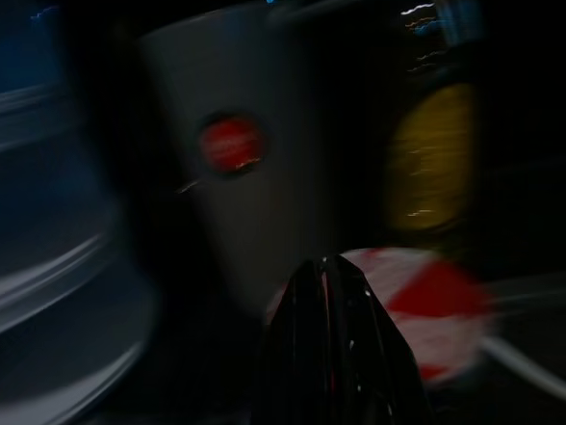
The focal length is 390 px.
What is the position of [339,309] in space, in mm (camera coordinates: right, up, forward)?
(11, -20, 79)

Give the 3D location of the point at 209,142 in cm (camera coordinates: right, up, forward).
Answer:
(-5.8, 5.5, 30.8)

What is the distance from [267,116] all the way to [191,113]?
60 mm

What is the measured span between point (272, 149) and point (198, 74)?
78mm

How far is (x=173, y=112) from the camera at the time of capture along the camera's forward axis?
313mm

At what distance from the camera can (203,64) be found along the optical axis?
28.6cm

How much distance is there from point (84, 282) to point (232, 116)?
165mm

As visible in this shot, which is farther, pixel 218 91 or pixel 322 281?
pixel 218 91

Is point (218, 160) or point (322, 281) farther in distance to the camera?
point (218, 160)

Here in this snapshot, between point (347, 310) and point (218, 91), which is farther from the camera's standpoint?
point (218, 91)

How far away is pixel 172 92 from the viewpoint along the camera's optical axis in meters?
0.31

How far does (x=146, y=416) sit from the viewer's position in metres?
0.28

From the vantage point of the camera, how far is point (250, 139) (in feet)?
1.00

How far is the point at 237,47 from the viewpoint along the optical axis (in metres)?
0.28

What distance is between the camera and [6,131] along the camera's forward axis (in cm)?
22.8

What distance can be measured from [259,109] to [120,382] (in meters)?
0.24

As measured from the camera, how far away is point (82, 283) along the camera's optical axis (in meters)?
0.28

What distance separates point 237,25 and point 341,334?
259 mm

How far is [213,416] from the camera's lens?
0.892 feet

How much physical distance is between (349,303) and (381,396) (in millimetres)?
20

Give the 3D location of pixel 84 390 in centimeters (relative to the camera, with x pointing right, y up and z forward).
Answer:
(-15.2, -13.7, 29.7)
